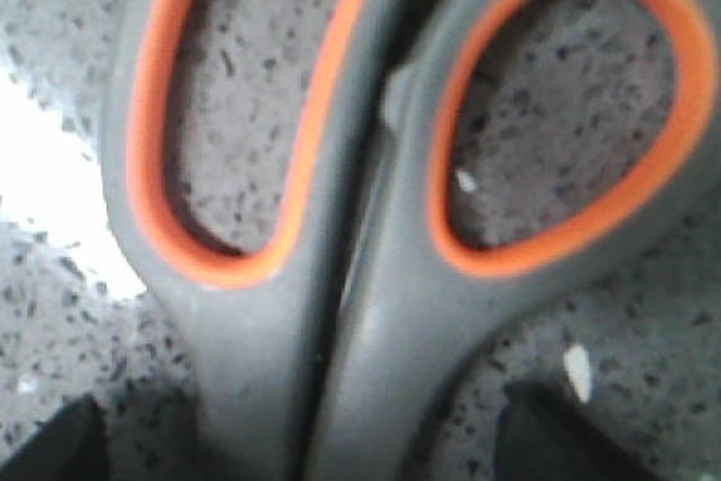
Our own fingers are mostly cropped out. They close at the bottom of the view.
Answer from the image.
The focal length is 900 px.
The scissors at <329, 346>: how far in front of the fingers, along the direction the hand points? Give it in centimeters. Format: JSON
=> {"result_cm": 0.9}
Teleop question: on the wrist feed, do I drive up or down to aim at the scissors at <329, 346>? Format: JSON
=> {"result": "up"}
